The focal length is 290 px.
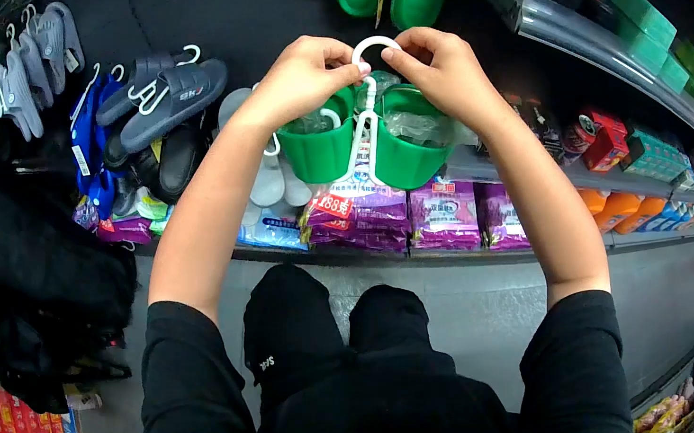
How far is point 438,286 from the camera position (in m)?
0.949

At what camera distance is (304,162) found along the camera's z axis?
13.68 inches

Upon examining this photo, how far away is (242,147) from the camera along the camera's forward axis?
229 mm

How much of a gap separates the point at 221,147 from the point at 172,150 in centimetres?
45.0

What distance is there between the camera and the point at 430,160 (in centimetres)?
34.5

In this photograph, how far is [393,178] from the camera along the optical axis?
0.371 meters

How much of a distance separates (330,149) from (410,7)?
0.307m

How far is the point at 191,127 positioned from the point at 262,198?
0.232 meters

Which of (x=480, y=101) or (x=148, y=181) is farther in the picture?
(x=148, y=181)

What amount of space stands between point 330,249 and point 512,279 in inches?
26.71

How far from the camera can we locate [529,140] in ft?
0.723

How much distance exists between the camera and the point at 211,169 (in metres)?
0.228

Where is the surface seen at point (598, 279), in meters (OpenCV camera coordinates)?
(0.273, 0.073, 0.224)

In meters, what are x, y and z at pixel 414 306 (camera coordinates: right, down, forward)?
(0.171, 0.234, 0.712)

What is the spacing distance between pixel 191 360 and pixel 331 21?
0.604 m

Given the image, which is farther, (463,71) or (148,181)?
(148,181)

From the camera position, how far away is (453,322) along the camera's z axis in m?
0.904

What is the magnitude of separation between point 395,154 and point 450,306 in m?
0.763

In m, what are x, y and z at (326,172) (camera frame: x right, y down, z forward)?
(-0.026, -0.055, 0.364)

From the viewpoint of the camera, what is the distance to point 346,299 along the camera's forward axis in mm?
924
